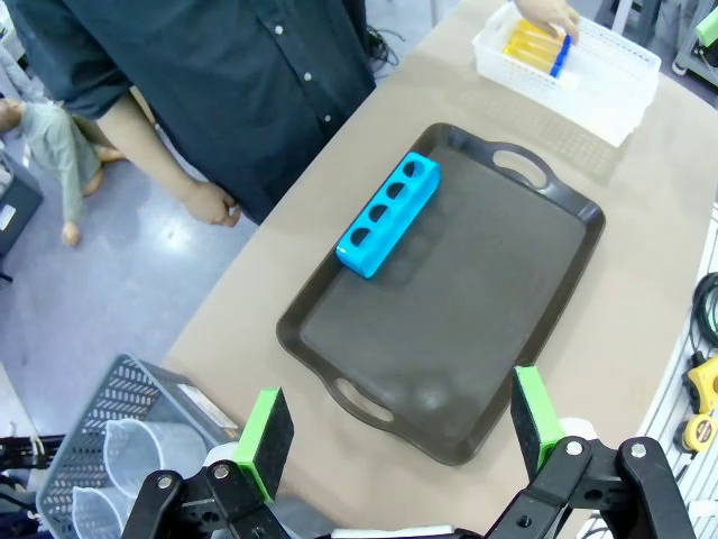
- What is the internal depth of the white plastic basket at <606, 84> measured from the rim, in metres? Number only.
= 0.07
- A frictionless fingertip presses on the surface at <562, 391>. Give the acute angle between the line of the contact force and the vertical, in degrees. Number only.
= 0
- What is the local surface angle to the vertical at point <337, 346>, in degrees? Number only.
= 89
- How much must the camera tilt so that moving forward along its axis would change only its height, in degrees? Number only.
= 22
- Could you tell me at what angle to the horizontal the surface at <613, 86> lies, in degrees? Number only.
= 7
